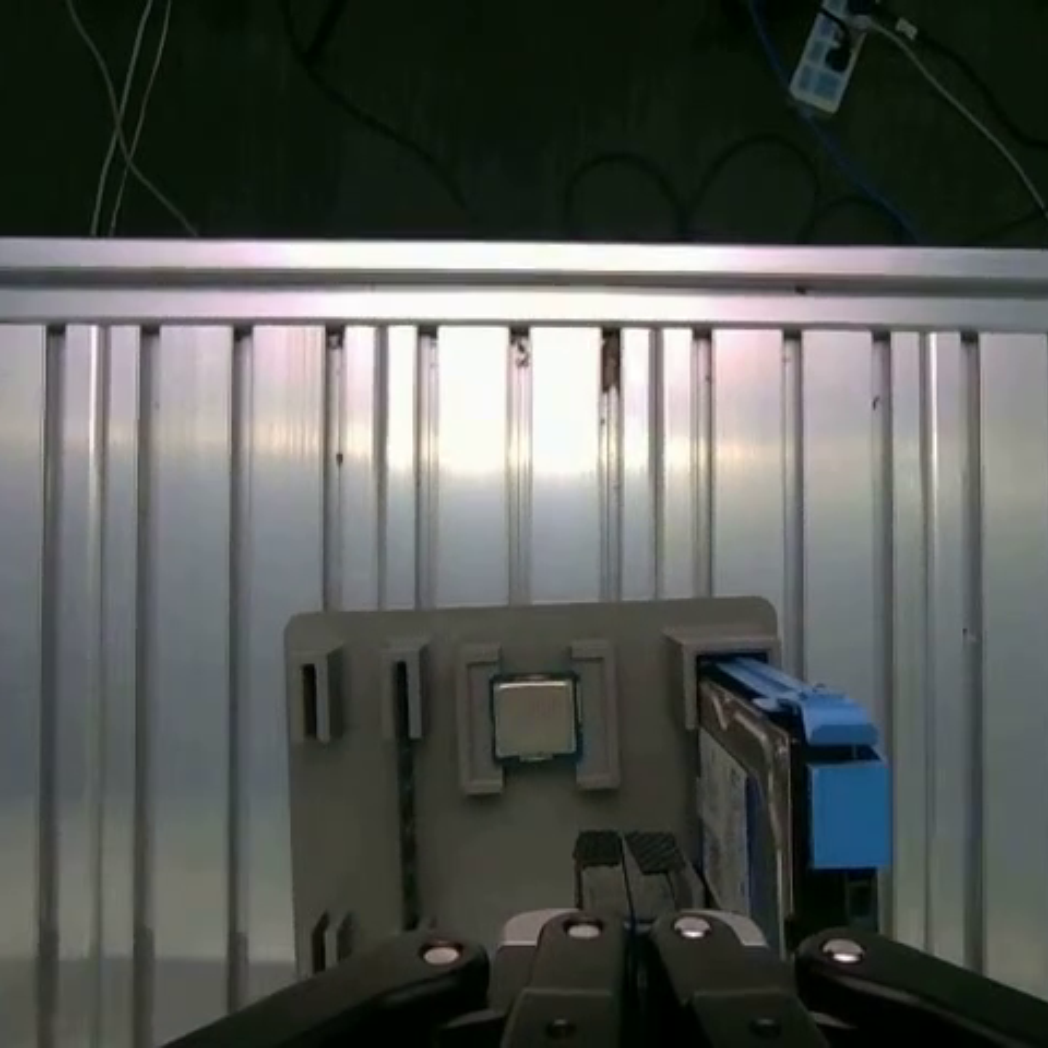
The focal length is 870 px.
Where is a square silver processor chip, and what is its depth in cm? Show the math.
Pixel: (533, 708)
Edge pixels: (492, 718), (577, 718)
Span in the image = 577 - 492 = 85 px
Real span ≈ 3.5 cm
Depth = focal length * real span / span in the image = 870 * 3.5 / 85 = 35.8 cm
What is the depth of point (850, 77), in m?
1.243
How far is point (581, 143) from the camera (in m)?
1.229
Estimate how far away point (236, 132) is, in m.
1.219
